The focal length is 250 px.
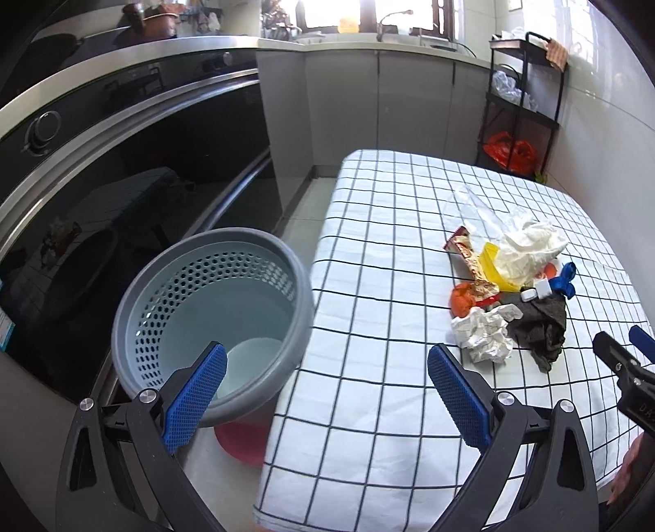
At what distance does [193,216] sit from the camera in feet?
1.605

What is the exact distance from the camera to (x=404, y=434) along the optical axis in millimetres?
174

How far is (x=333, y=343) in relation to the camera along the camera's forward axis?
239mm

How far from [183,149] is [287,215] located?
676 millimetres

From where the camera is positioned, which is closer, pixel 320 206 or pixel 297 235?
pixel 297 235

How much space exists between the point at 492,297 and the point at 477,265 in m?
0.048

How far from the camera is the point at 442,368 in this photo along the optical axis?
0.309 ft

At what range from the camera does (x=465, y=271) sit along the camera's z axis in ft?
0.958

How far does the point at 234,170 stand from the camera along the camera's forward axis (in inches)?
24.14

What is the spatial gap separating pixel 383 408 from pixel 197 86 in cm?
64.3

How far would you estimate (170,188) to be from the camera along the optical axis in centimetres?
40.3

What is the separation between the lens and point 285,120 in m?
0.860

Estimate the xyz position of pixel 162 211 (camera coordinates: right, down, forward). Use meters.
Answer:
(-0.318, -0.121, 0.396)

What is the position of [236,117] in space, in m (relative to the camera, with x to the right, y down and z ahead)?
(-0.249, -0.427, 0.555)

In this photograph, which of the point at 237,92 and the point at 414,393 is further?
the point at 237,92

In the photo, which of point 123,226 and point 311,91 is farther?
point 311,91

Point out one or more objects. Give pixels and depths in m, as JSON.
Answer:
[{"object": "snack wrapper", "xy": [471, 262], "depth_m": 0.259}, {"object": "grey perforated basket", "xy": [213, 323], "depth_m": 0.428}, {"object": "white plastic bag", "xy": [528, 250], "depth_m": 0.224}, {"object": "dark grey rag", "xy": [540, 327], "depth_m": 0.193}]

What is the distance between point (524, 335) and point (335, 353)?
8.32 inches
